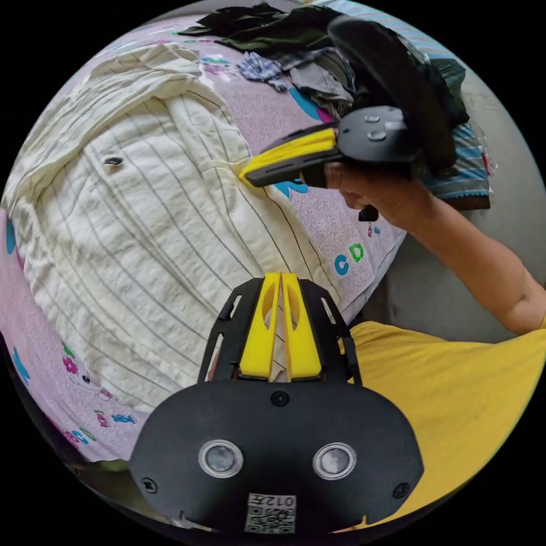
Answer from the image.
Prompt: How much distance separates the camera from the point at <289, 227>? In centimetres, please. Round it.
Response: Depth: 20cm.

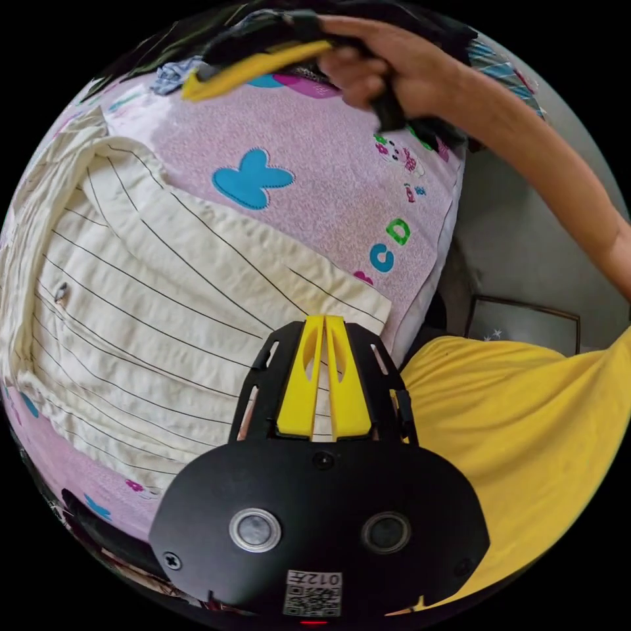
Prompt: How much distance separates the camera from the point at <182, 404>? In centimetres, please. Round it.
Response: Depth: 13cm.

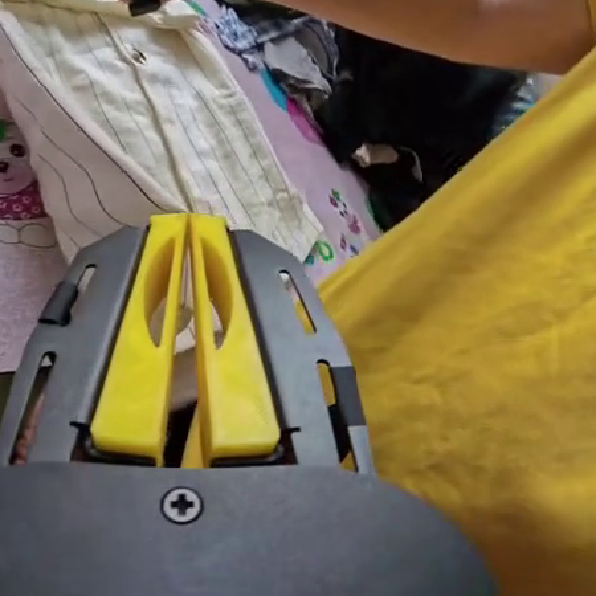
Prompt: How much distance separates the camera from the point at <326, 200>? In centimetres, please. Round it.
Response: Depth: 73cm.

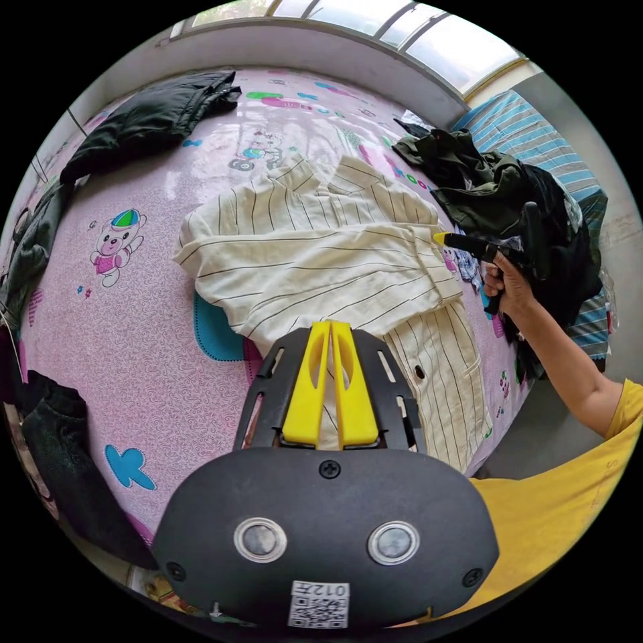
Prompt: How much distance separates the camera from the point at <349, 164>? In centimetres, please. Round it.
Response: Depth: 27cm.

